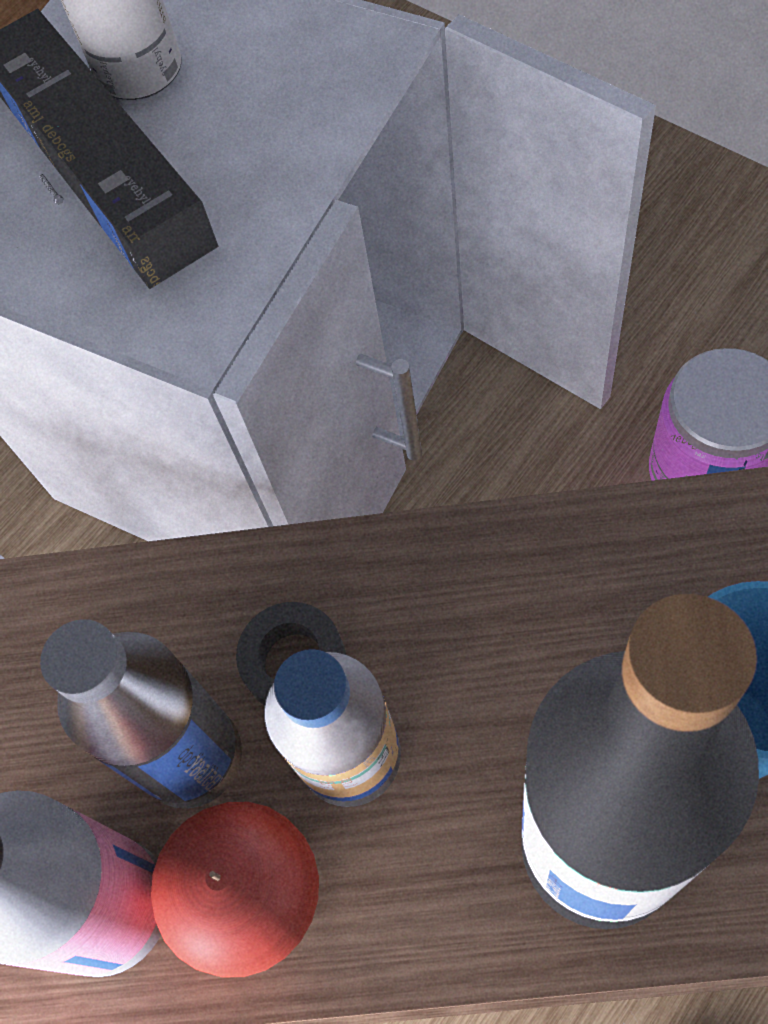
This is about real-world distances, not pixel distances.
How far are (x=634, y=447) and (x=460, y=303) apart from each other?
182mm

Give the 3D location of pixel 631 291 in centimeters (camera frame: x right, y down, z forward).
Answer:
(20.9, -18.6, 94.0)

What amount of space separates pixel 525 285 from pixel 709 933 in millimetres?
475

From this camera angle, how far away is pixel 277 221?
606mm

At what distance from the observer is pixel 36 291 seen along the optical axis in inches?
23.73

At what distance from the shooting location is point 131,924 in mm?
498

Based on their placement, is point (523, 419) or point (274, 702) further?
point (523, 419)

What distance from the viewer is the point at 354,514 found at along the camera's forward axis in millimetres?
807

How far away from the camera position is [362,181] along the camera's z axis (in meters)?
0.819

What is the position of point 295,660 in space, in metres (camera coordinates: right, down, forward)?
(-0.037, 0.062, 0.462)

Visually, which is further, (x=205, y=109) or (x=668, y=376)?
(x=668, y=376)

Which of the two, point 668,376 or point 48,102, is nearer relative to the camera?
point 48,102

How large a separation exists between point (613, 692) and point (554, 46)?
7.156ft

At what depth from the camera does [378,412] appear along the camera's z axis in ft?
2.526

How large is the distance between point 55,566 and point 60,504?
0.289m

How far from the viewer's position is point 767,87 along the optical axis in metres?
2.132

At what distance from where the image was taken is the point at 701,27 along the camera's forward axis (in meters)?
2.215

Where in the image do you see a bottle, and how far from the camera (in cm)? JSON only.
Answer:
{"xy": [141, 713], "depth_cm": 45.3}
